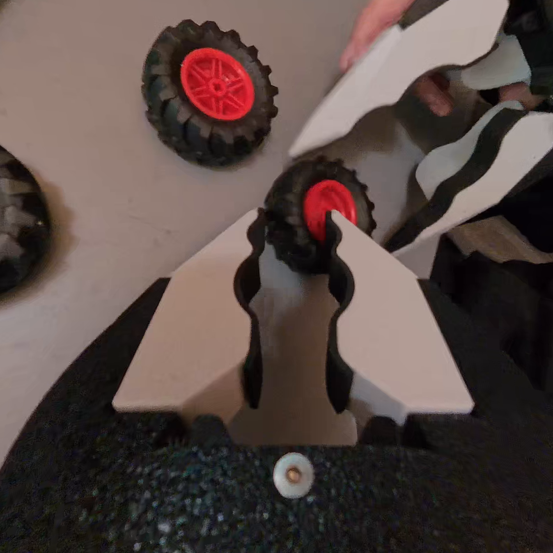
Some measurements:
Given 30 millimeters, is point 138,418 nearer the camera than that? No.
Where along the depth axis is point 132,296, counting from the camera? Approximately 136 millimeters.
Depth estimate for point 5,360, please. Approximately 119 millimeters.
